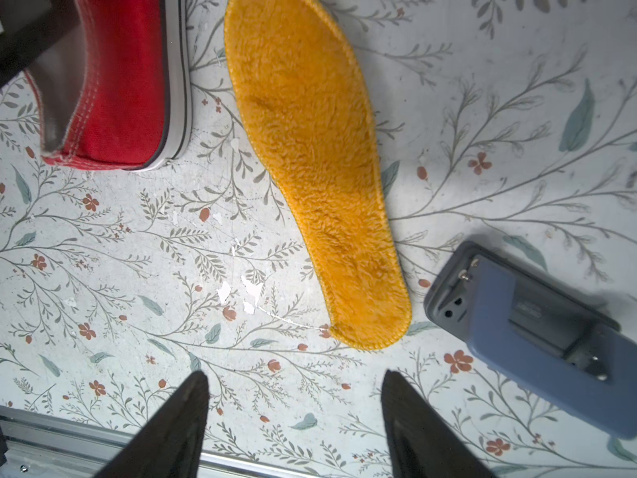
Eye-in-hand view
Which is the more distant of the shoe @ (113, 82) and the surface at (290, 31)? The surface at (290, 31)
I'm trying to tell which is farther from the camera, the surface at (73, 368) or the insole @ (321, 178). The surface at (73, 368)
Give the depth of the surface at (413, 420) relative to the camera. Approx. 0.080 metres
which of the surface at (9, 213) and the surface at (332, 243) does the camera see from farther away The surface at (9, 213)
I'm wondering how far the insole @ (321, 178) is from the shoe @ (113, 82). Approx. 0.126 metres
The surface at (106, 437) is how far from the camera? Approx. 0.282 metres
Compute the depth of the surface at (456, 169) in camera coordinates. Approx. 0.176 metres
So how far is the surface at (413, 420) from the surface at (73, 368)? Approx. 0.343 metres
